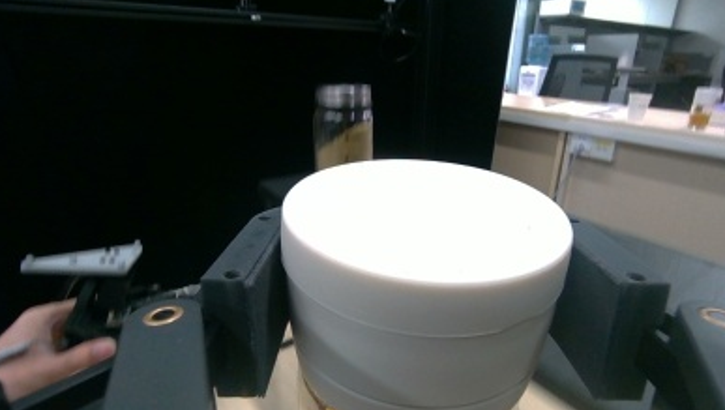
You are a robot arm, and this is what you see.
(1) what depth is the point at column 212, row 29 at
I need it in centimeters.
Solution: 109.8
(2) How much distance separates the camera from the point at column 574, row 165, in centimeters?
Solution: 141.1
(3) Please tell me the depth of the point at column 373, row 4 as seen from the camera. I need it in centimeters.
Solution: 134.7
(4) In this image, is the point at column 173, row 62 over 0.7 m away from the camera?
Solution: yes
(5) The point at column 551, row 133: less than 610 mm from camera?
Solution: no
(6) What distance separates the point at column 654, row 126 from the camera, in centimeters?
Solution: 117.6
